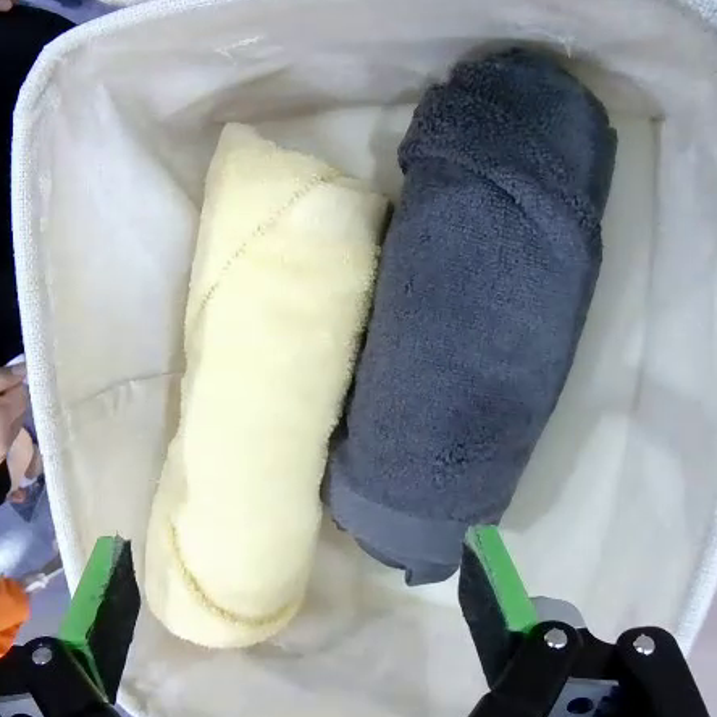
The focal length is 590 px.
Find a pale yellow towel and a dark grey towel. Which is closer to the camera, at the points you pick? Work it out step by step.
Pale yellow towel: pixel (251, 377), depth ~ 22.4 cm
Dark grey towel: pixel (477, 310), depth ~ 18.4 cm
Comparison: 18.4 < 22.4
Closer to the camera: dark grey towel
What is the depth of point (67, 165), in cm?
18.3
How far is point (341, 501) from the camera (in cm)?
22.8
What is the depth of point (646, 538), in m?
0.20
